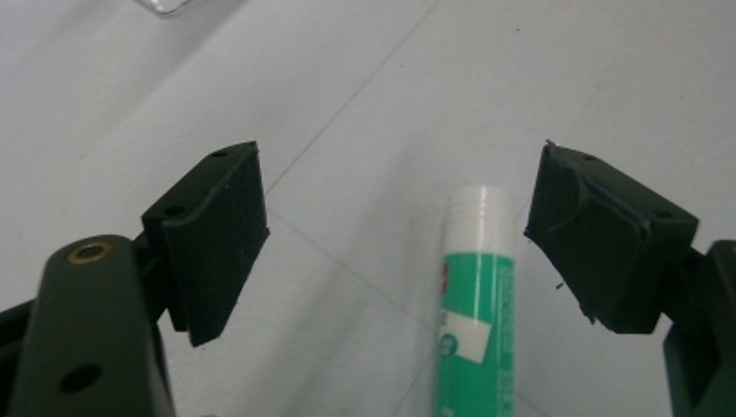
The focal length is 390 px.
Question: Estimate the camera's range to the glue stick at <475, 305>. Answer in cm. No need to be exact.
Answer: About 13 cm

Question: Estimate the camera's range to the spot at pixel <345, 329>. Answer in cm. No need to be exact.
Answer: About 15 cm

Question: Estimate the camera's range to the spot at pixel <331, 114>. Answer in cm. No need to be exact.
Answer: About 18 cm

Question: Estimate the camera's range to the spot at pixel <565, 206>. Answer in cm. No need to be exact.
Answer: About 9 cm

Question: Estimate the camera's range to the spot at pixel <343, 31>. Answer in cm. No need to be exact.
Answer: About 20 cm

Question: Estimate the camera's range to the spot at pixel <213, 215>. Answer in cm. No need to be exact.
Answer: About 8 cm

